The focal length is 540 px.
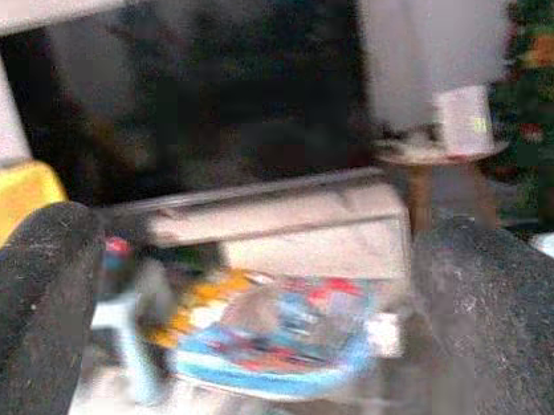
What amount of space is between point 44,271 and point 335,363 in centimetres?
94.5

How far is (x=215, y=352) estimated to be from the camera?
103.6 centimetres

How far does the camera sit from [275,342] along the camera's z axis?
4.033ft

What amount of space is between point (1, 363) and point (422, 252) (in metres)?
0.071

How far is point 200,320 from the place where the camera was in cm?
114.3

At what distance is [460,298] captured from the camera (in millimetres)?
88

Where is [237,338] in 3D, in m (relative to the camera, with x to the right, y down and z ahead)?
(-0.085, 0.276, 1.138)

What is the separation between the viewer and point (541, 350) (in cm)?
7.1

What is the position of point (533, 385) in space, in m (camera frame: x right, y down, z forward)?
(0.032, 0.022, 0.072)

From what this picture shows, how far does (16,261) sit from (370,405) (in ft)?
3.289

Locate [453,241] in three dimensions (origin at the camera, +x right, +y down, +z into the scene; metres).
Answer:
(0.028, 0.006, 0.090)

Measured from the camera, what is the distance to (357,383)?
3.212ft

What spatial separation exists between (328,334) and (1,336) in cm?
125.2

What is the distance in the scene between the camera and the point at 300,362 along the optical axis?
1136mm

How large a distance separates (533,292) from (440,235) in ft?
0.071

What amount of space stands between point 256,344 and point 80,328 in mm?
1127

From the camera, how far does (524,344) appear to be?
74mm

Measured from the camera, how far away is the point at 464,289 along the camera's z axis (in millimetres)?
87
